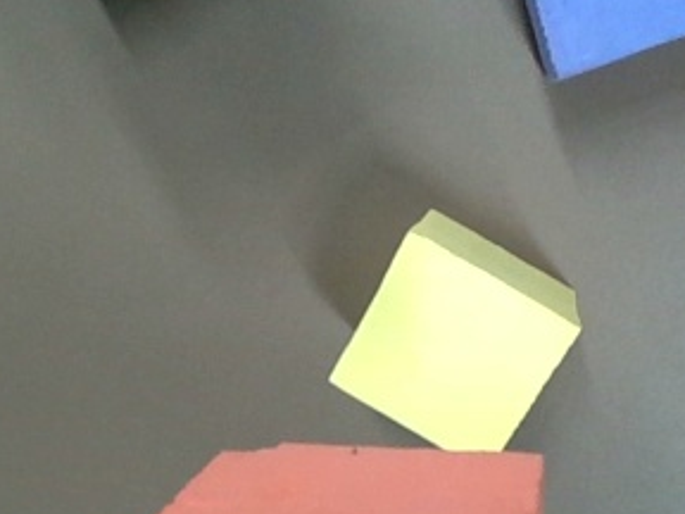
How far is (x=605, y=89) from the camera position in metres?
0.335

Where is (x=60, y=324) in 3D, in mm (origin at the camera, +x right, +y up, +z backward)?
(-117, -29, -392)

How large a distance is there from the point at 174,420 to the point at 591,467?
17.4 centimetres

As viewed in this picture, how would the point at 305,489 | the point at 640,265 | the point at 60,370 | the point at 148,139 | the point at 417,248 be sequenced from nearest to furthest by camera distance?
the point at 305,489 → the point at 417,248 → the point at 640,265 → the point at 148,139 → the point at 60,370

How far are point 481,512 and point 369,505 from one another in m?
0.019

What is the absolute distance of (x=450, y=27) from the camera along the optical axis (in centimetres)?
34.1

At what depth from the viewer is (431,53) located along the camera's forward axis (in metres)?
0.344

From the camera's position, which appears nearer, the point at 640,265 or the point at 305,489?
the point at 305,489

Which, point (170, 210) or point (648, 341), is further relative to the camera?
point (170, 210)

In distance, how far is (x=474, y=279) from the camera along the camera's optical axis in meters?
0.295

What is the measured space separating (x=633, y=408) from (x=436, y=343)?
102 mm

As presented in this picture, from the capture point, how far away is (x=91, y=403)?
1.300 feet

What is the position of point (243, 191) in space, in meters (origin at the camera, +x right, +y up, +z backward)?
(-0.038, 0.025, -0.367)

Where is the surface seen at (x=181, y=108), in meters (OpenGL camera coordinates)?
(-0.061, 0.056, -0.366)

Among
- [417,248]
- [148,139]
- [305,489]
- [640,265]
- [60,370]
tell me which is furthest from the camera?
[60,370]

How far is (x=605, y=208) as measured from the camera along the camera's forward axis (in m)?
0.341

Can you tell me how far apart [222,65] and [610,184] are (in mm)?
151

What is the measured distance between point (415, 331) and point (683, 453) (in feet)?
0.433

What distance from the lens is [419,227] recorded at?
1.017 ft

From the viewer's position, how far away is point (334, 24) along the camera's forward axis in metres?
0.349

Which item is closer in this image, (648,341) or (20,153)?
(648,341)

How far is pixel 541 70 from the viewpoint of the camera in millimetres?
338

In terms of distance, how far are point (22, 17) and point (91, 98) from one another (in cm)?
3.9
